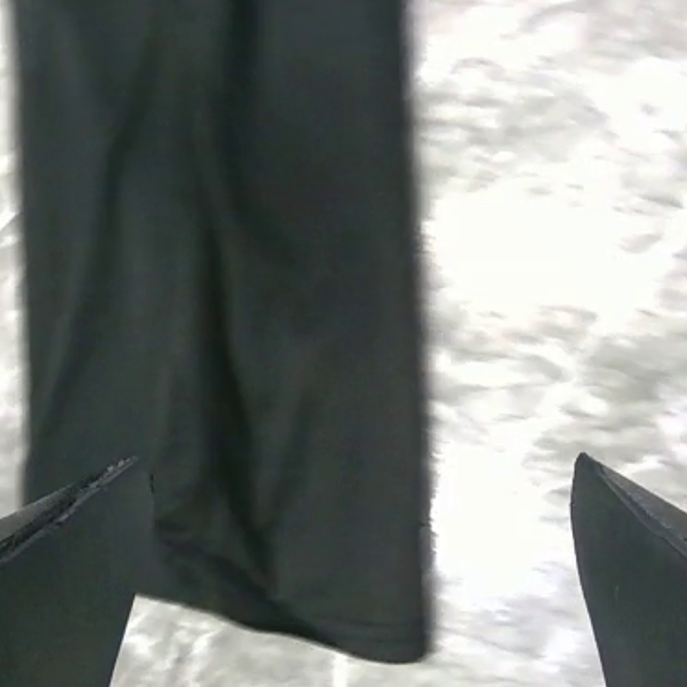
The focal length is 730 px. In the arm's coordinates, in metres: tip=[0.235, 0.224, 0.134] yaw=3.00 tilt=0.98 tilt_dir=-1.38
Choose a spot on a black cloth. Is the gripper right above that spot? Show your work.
Black cloth: pixel (218, 226)
Where the gripper would land: (523, 449)
Gap right in the image ≈ -0.129 m
Gap up in the image ≈ 0.092 m
Image right, in the arm's axes = (cos(yaw), sin(yaw)) = (cos(3.00), sin(3.00)) = (-0.990, 0.141)
Image up, in the arm's axes = (-sin(yaw), cos(yaw)) = (-0.141, -0.990)
Move = gap right × image right + gap up × image up = -0.129 × (-0.990, 0.141) + 0.092 × (-0.141, -0.990) = (0.115, -0.109) m
New position = tip + move = (0.235, 0.224) + (0.115, -0.109) = (0.350, 0.115) m
Distance to move = √(0.115² + (-0.109)²) = 0.158 m
Lined up (within 0.02 m)? 0.158 ≥ 0.02, so no
